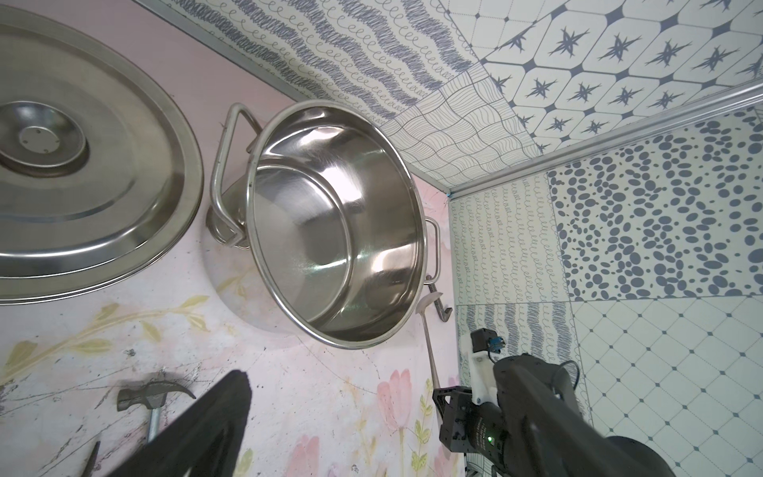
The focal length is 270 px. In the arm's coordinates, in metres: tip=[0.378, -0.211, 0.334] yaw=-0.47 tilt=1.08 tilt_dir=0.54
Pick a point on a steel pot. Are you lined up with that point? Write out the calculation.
Steel pot: pixel (322, 209)
Going straight down, the gripper lands at: (180, 356)
Gap right in the image ≈ 0.159 m
Gap up in the image ≈ 0.221 m
Image right, in the arm's axes = (cos(yaw), sin(yaw)) = (cos(-0.47), sin(-0.47)) = (0.892, -0.453)
Image up, in the arm's axes = (-sin(yaw), cos(yaw)) = (0.453, 0.892)
Move = gap right × image right + gap up × image up = 0.159 × (0.892, -0.453) + 0.221 × (0.453, 0.892) = (0.242, 0.125) m
Goal = tip + move = (0.378, -0.211) + (0.242, 0.125) = (0.620, -0.086) m
Distance to move = √(0.242² + 0.125²) = 0.272 m
Lined up (within 0.02 m)? 0.272 ≥ 0.02, so no
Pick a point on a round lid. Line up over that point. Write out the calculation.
Round lid: pixel (101, 174)
Going straight down, the gripper lands at: (180, 356)
Gap right in the image ≈ -0.109 m
Gap up in the image ≈ 0.163 m
Image right, in the arm's axes = (cos(yaw), sin(yaw)) = (cos(-0.47), sin(-0.47)) = (0.892, -0.453)
Image up, in the arm's axes = (-sin(yaw), cos(yaw)) = (0.453, 0.892)
Move = gap right × image right + gap up × image up = -0.109 × (0.892, -0.453) + 0.163 × (0.453, 0.892) = (-0.023, 0.195) m
Goal = tip + move = (0.378, -0.211) + (-0.023, 0.195) = (0.355, -0.016) m
Distance to move = √((-0.023)² + 0.195²) = 0.196 m
Lined up already (within 0.02 m)? 0.196 ≥ 0.02, so no
